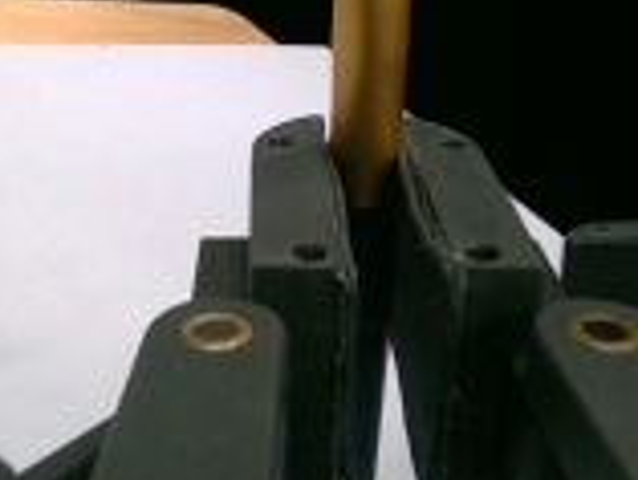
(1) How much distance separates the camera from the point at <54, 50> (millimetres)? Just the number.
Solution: 472
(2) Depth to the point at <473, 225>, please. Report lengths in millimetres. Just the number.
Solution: 86
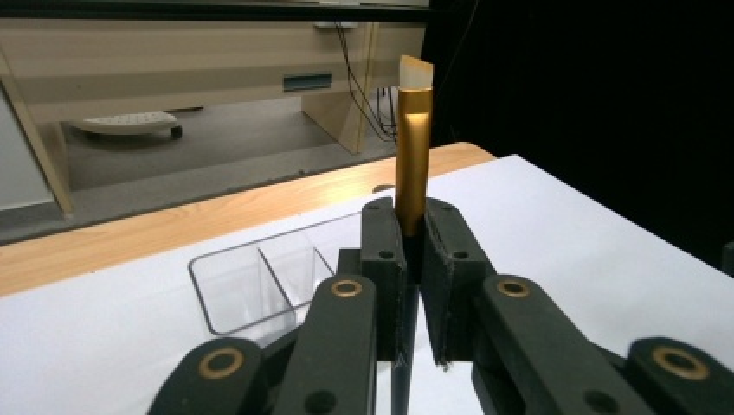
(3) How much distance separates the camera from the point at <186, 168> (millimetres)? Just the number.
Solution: 1556
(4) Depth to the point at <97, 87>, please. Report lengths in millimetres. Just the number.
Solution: 1127
